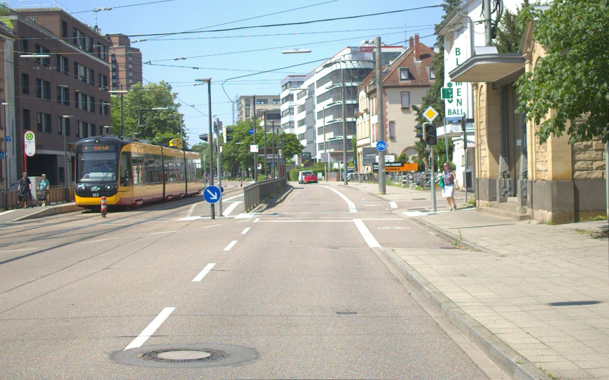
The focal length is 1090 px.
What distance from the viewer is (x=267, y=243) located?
2352 cm

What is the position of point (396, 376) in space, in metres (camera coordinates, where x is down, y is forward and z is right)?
(1.45, 8.30, 0.72)

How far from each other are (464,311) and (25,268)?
10.0 meters

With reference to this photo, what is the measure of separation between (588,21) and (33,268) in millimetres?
10372

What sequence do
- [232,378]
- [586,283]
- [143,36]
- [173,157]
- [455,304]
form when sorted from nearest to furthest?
[232,378]
[455,304]
[586,283]
[143,36]
[173,157]

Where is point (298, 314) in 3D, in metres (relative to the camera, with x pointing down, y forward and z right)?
(1.39, 11.86, -0.04)

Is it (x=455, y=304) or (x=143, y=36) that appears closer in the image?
(x=455, y=304)

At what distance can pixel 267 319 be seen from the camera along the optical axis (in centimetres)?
1139

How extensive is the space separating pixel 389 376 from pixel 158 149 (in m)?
49.0

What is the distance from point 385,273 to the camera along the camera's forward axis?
16.7 meters

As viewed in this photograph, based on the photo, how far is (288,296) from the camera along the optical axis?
13.7m

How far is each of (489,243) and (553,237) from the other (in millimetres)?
1385

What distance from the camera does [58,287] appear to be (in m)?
15.4

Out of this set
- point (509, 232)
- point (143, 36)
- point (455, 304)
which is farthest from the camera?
point (143, 36)

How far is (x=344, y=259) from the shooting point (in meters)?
18.9

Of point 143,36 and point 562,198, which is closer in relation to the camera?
point 562,198

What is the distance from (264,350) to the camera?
31.1ft

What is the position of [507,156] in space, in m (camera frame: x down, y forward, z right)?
(-0.94, 35.00, 6.59)

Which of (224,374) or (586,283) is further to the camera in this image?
(586,283)

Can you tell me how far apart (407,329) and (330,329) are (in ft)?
2.50

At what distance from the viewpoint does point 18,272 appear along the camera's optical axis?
18.3 meters

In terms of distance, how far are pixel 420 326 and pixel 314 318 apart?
1.20m

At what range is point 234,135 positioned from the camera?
37947mm
